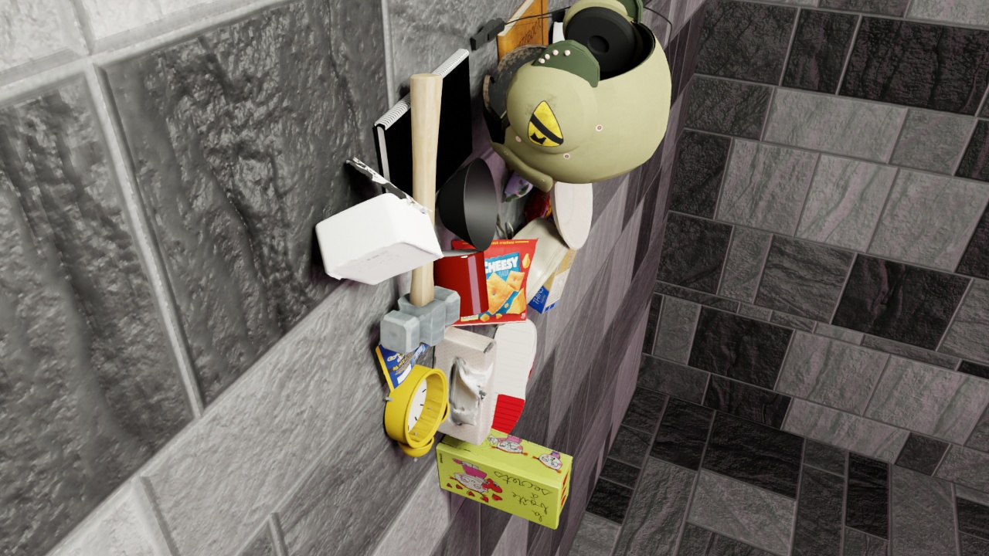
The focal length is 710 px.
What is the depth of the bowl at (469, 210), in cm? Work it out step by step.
Edge pixels: (479, 158), (479, 251)
True span ≈ 12.5 cm
Apparent span = 251 - 158 = 93 px
Distance = focal length · true span / apparent span = 710 · 12.5 / 93 = 95.4 cm
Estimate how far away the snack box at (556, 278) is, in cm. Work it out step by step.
Edge pixels: (576, 252), (531, 308)
True span ≈ 13.9 cm
Apparent span = √((576 - 531)² + (308 - 252)²) = 72 px
Distance = focal length · true span / apparent span = 710 · 13.9 / 72 = 137.1 cm
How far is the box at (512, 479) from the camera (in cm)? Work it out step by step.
Edge pixels: (435, 447), (568, 493)
True span ≈ 24.1 cm
Apparent span = √((568 - 435)² + (493 - 447)²) = 141 px
Distance = focal length · true span / apparent span = 710 · 24.1 / 141 = 121.4 cm
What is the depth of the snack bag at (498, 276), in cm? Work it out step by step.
Edge pixels: (496, 239), (495, 324)
True span ≈ 12.8 cm
Apparent span = √((496 - 495)² + (324 - 239)²) = 85 px
Distance = focal length · true span / apparent span = 710 · 12.8 / 85 = 106.9 cm
